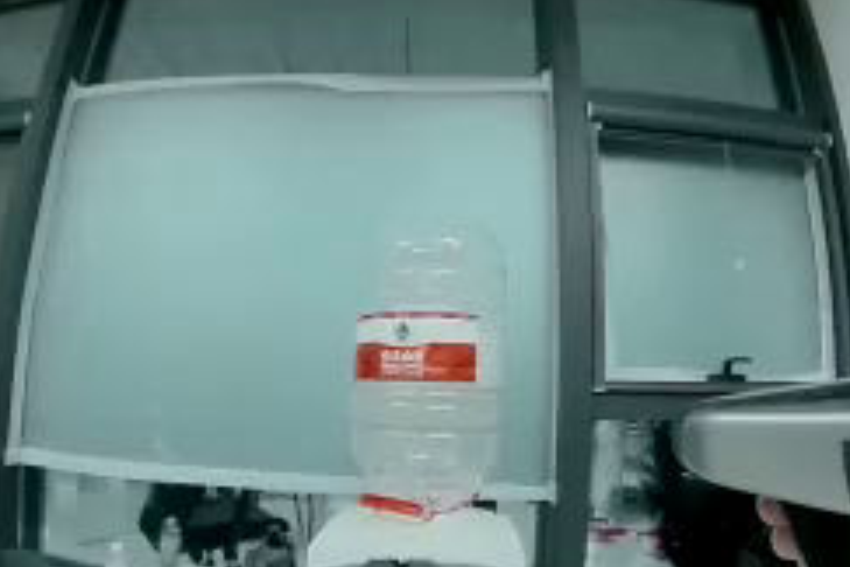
Grasp planning: width of the bottle seen at (428, 341)? Report lengths in millimeters.
212 millimetres
Where along the depth axis is the bottle seen at (428, 341), counting from the camera? Report lengths in millimeters.
718 millimetres
The bottle seen at (428, 341) length? Report lengths in millimeters.
394 millimetres
